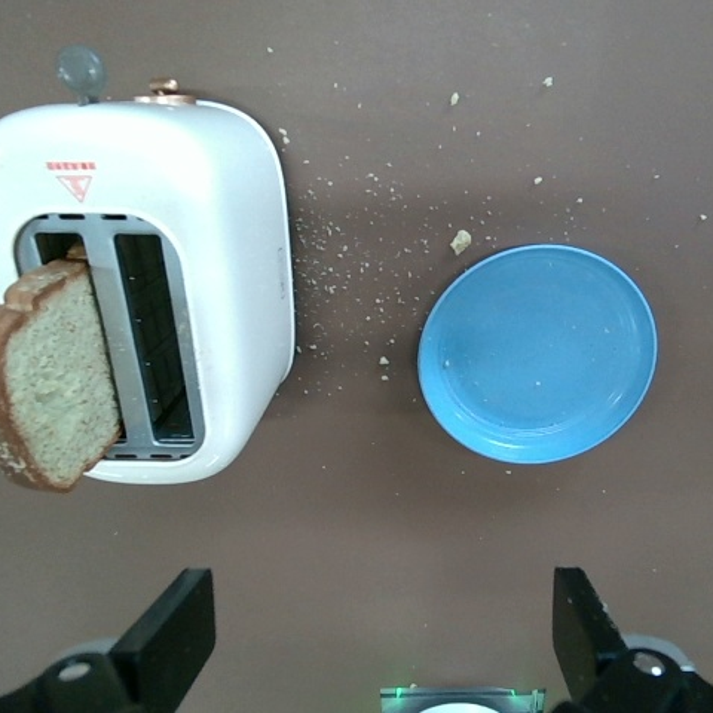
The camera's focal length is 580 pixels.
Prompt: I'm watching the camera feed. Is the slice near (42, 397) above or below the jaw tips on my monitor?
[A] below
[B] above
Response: B

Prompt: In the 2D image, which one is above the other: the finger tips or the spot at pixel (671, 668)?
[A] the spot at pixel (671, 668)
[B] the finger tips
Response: B

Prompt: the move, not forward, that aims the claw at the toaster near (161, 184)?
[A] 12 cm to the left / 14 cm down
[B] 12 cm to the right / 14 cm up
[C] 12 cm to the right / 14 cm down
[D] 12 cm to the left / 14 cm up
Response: D

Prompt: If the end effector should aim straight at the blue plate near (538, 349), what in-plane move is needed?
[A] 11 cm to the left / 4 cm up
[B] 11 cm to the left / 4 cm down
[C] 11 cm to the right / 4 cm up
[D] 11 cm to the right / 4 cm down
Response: C

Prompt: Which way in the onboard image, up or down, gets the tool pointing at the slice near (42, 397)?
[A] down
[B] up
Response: B

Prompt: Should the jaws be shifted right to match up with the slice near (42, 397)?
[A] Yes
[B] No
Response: B

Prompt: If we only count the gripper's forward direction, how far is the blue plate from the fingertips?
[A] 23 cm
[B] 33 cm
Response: B

